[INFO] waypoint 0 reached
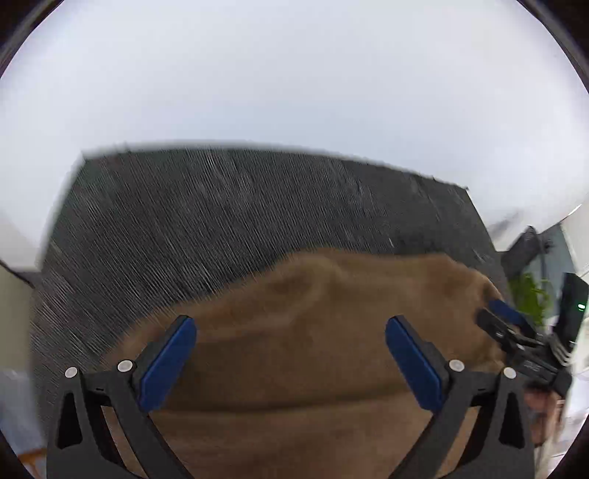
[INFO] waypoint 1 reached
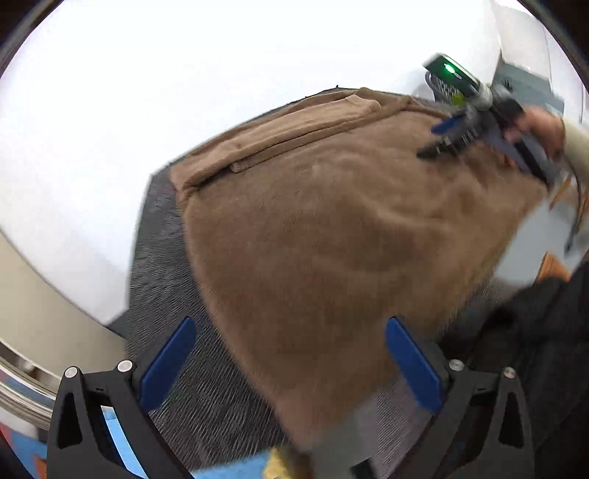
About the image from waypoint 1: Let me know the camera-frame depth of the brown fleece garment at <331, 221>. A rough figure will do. about 19 cm
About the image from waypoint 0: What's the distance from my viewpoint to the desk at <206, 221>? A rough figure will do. about 20 cm
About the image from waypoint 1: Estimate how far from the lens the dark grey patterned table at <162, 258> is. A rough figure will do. about 26 cm
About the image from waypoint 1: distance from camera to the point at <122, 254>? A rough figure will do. about 69 cm
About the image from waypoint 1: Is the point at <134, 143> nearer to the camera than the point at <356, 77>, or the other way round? the point at <134, 143>
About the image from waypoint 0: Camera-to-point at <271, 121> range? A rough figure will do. about 28 cm
